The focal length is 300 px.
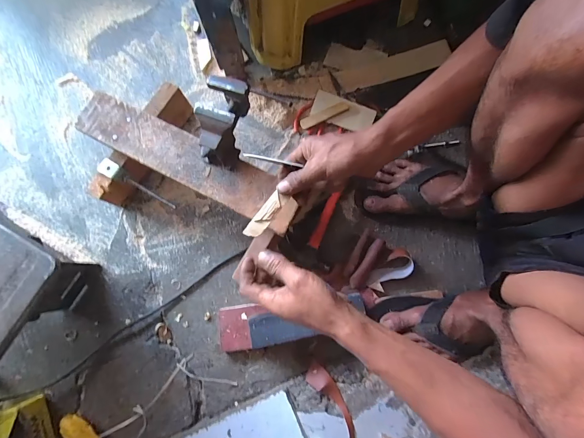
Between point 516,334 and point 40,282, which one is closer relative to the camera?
point 516,334

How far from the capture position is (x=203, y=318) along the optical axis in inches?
21.91

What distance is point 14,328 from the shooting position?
32.8 centimetres

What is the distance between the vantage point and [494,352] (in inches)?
20.99

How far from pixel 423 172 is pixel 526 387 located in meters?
0.403

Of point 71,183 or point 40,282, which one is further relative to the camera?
point 71,183

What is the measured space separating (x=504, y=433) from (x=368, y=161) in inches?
11.73

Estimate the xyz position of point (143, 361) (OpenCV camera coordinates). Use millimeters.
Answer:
(-267, 258, 547)

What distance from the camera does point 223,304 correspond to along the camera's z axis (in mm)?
563

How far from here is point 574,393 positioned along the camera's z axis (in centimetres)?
18.5

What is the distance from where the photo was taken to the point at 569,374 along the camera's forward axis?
0.203 m

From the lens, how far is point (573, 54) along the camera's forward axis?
19.4 centimetres

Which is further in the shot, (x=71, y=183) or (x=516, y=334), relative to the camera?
(x=71, y=183)

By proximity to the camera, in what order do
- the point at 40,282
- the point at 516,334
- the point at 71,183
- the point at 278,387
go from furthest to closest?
the point at 71,183, the point at 278,387, the point at 40,282, the point at 516,334

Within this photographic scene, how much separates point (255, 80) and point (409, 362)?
0.588 meters

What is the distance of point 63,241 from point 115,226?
10.0cm

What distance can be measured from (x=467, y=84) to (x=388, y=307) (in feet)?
1.199

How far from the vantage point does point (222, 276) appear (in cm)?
57.2

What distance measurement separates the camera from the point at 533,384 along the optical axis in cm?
24.0

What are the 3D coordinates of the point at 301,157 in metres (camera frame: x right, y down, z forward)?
(0.013, -0.082, 0.399)

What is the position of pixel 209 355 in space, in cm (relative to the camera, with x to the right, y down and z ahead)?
(-14.8, 24.5, 54.2)

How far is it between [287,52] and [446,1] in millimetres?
473

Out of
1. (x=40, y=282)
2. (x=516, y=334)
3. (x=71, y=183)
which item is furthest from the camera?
(x=71, y=183)
